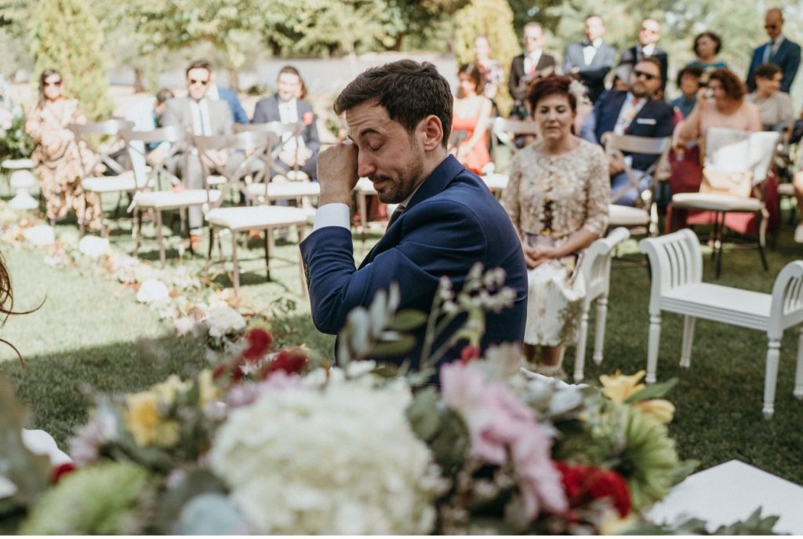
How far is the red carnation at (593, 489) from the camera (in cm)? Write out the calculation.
Opposite edges: (555, 462), (630, 512)
Physical size ≈ 9.5 cm
Size in the image = sqrt((630 - 555)^2 + (512 - 462)^2) = 90 px
Focal length ≈ 850 px
Distance = focal length * physical size / size in the image = 850 * 9.5 / 90 = 89.7 cm
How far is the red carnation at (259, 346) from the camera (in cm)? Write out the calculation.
Opposite edges: (255, 327), (255, 361)
Physical size ≈ 4.2 cm
Size in the image = 361 - 327 = 34 px
Distance = focal length * physical size / size in the image = 850 * 4.2 / 34 = 105.0 cm
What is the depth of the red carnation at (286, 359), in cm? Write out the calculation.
Opposite edges: (264, 367), (308, 363)
Physical size ≈ 5.3 cm
Size in the image = sqrt((308 - 264)^2 + (367 - 363)^2) = 44 px
Distance = focal length * physical size / size in the image = 850 * 5.3 / 44 = 102.4 cm
